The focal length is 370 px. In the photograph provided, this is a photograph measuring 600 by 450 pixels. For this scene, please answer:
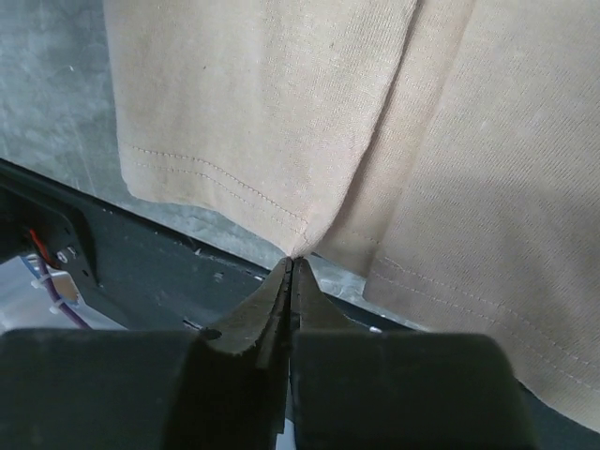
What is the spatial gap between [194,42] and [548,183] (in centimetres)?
12.6

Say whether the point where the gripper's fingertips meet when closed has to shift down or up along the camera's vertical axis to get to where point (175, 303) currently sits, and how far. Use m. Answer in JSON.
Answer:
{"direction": "down", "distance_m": 0.035}

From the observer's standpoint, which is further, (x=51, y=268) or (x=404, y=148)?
(x=51, y=268)

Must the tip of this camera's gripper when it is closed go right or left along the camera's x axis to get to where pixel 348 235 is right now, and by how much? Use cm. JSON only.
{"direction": "right", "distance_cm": 2.1}

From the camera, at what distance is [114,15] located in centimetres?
14.1

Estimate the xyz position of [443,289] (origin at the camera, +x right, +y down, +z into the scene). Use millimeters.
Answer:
(48, 23, 130)

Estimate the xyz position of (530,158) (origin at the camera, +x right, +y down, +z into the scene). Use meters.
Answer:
(0.061, -0.017, 0.099)

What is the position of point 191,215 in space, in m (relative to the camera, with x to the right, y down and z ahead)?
(-0.061, -0.004, 0.193)

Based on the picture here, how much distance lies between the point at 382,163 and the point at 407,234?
0.086ft

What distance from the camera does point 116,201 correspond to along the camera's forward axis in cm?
22.5

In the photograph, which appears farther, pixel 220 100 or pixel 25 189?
pixel 25 189

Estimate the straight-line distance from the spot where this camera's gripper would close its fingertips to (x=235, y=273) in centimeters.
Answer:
5.8

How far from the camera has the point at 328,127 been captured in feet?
0.401

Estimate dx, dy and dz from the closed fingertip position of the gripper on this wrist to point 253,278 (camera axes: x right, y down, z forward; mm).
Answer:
(-23, 10, 42)

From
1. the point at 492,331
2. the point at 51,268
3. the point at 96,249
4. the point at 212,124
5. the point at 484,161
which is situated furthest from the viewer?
the point at 51,268

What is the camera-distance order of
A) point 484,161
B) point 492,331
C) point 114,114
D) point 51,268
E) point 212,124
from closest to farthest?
point 484,161 → point 492,331 → point 212,124 → point 114,114 → point 51,268

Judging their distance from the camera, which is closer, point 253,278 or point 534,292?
point 534,292

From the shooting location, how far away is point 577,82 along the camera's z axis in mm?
87

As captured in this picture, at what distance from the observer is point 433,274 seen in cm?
13.0

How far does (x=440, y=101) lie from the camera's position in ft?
0.341

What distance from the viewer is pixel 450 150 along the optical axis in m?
0.108

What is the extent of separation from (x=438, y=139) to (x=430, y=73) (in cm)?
1.9

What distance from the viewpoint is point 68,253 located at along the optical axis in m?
0.284

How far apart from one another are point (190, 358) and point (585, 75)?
103 mm

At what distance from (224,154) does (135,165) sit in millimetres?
50

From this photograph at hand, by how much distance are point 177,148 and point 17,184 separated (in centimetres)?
19.9

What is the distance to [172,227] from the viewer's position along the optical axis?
0.207 m
